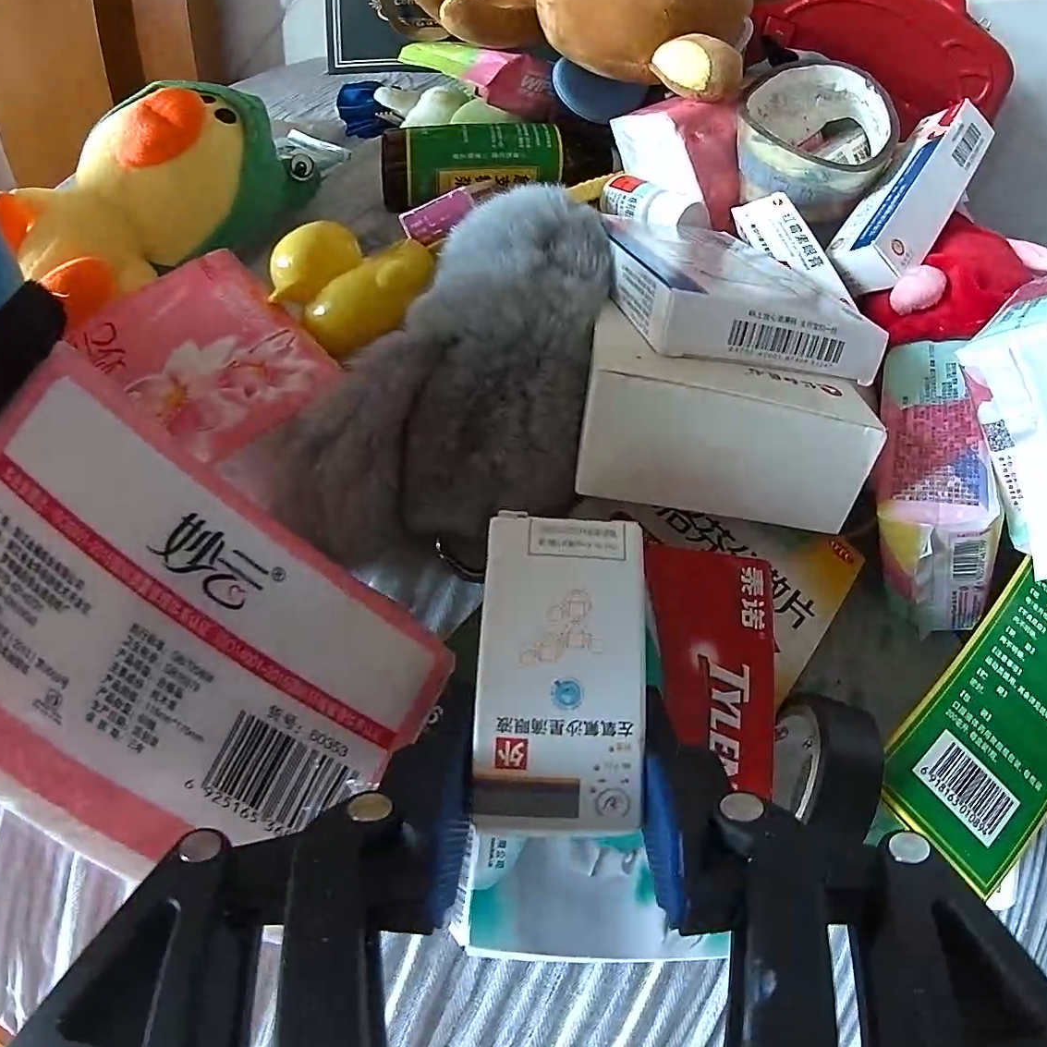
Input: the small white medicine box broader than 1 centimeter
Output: Yes.
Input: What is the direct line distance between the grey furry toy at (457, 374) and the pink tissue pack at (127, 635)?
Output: ~9.9 centimeters.
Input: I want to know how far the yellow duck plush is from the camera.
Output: ~16.0 centimeters.
